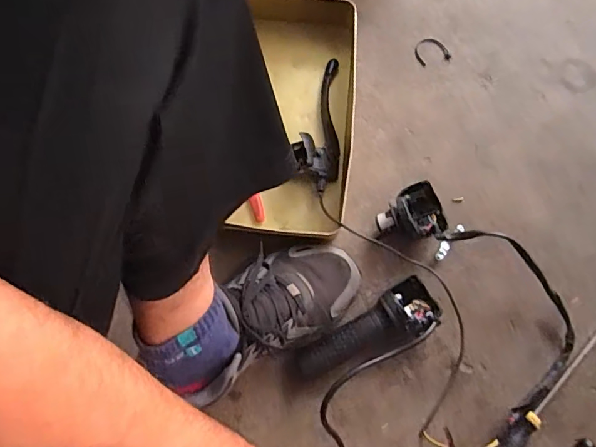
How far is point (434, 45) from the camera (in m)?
0.615
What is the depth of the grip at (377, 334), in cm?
50.5
